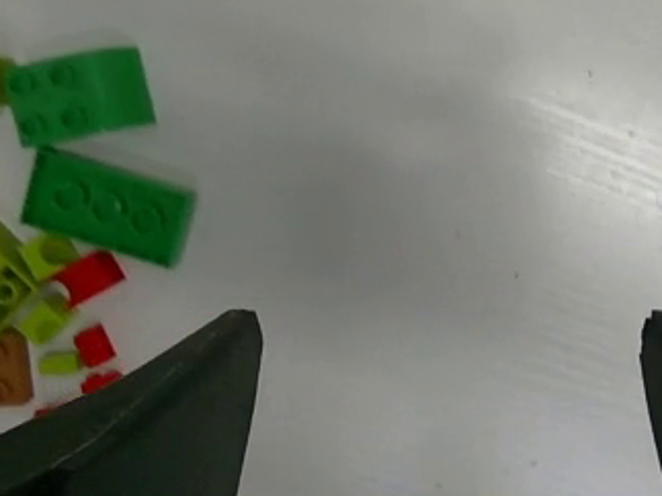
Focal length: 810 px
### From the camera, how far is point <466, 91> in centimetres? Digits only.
31.7

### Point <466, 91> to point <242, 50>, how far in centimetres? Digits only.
9.1

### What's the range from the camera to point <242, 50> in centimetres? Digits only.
32.9

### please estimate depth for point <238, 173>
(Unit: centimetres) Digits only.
33.8

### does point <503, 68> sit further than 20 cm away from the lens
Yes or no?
Yes.

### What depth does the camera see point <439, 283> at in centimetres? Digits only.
33.2

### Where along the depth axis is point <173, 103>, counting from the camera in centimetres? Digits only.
33.7

